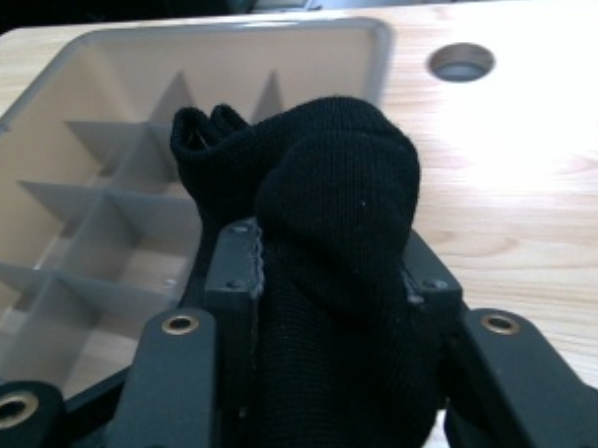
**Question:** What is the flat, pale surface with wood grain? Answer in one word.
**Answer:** Table

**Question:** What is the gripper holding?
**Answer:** Black knit fabric

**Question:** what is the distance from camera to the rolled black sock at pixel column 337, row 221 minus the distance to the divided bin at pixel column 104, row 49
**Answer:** -9.7 inches

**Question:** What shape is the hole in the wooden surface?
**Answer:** The hole is round.

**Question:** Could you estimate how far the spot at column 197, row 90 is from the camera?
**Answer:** 13.1 inches

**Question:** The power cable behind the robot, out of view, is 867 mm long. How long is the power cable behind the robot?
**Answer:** The power cable is 867 mm long.

